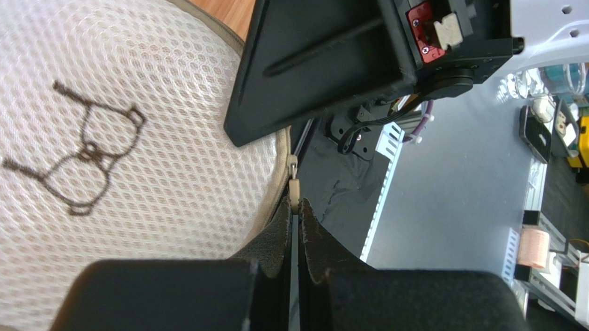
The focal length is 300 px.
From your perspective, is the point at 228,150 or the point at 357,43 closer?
the point at 357,43

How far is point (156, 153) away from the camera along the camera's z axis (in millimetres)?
130

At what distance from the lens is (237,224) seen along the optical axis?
139mm

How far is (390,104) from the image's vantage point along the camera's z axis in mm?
403

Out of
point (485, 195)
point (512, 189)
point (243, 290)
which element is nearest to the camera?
point (243, 290)

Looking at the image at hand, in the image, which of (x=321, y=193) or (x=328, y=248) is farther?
(x=321, y=193)

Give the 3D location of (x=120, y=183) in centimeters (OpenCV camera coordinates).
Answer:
(-7.3, 0.8, 12.8)

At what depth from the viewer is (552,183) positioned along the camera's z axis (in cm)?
292.2

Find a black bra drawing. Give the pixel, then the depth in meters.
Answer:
(82, 161), 0.123 meters

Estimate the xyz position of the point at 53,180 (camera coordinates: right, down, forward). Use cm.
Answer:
(-9.6, 0.6, 12.1)

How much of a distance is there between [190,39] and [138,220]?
0.266 ft

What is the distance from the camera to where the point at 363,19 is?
10.8 cm

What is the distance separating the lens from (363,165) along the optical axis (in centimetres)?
35.3

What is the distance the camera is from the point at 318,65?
117 mm

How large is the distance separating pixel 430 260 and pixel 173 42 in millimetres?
418

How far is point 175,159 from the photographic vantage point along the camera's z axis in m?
0.132

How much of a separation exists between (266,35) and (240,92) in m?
0.025

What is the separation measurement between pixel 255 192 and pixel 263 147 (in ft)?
0.070
